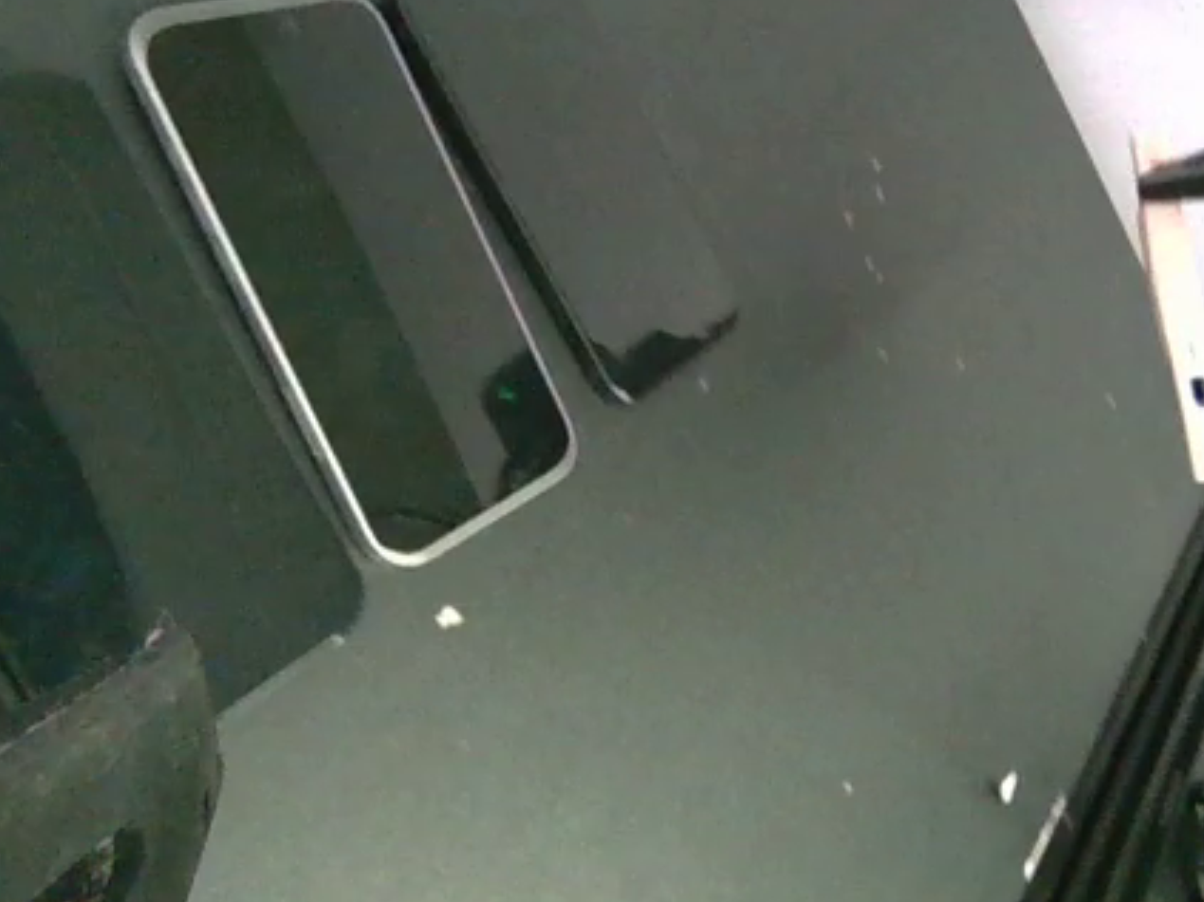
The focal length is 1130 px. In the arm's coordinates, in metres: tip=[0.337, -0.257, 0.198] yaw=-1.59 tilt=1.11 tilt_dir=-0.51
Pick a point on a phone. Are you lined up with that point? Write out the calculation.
Phone: pixel (314, 174)
Spot straight below the gripper: (81, 800)
Offset right in the picture ≈ 0.016 m
Offset up in the picture ≈ 0.151 m
Picture right, in the arm's axes = (cos(yaw), sin(yaw)) = (cos(-1.59), sin(-1.59)) = (-0.019, -1.000)
Picture up, in the arm's axes = (-sin(yaw), cos(yaw)) = (1.000, -0.019)
Move = offset right × picture right + offset up × picture up = 0.016 × (-0.019, -1.000) + 0.151 × (1.000, -0.019) = (0.151, -0.019) m
Goal = tip + move = (0.337, -0.257) + (0.151, -0.019) = (0.488, -0.276) m
Length of the move = √(0.151² + (-0.019)²) = 0.152 m
Lined up (within 0.02 m)? 0.152 ≥ 0.02, so no
